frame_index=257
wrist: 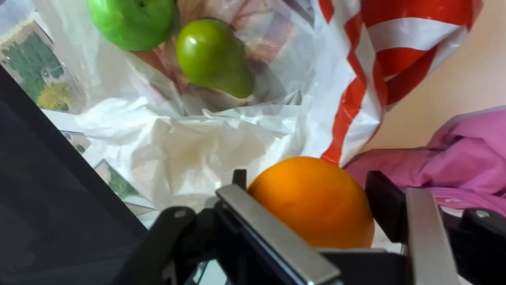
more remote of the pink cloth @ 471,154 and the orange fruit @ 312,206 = pink cloth
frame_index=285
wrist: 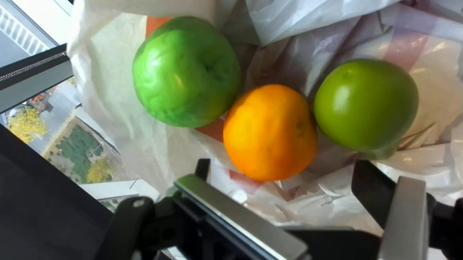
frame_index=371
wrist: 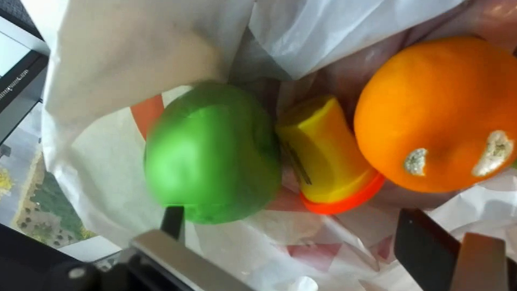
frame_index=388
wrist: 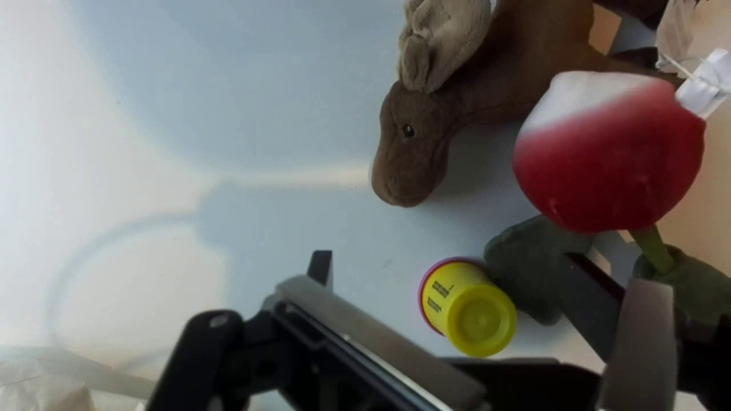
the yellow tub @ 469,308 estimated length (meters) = 0.066
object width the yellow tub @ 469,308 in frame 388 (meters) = 0.038
